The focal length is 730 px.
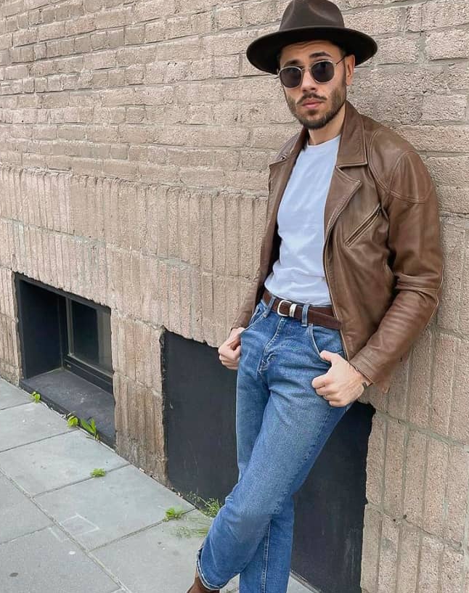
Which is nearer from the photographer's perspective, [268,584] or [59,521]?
[268,584]

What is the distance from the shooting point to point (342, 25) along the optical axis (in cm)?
228

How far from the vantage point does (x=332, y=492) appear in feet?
9.68

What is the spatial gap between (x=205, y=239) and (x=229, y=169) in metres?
0.35

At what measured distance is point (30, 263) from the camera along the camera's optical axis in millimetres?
5191

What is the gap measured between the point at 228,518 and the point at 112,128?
2.46m

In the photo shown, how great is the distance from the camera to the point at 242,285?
327cm

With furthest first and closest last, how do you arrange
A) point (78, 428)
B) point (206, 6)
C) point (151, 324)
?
point (78, 428) → point (151, 324) → point (206, 6)

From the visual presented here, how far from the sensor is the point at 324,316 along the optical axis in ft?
7.64

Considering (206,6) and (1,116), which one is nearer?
(206,6)

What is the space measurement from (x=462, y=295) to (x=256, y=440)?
2.71ft

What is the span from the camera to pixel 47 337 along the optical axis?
5663 mm

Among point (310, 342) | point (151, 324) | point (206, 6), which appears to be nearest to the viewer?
point (310, 342)

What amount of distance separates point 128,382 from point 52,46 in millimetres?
2112

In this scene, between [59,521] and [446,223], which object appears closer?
[446,223]

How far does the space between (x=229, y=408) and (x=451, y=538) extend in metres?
1.37

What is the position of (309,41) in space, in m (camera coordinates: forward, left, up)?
(2.32, -0.23, 0.79)

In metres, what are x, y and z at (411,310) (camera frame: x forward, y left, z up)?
(2.21, -0.54, -0.04)

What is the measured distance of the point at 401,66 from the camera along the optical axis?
249 cm

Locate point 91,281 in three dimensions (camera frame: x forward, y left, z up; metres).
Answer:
(4.50, 0.87, 0.09)

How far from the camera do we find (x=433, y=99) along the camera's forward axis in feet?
7.86

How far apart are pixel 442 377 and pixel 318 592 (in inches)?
48.8

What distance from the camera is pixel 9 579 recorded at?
3183 mm
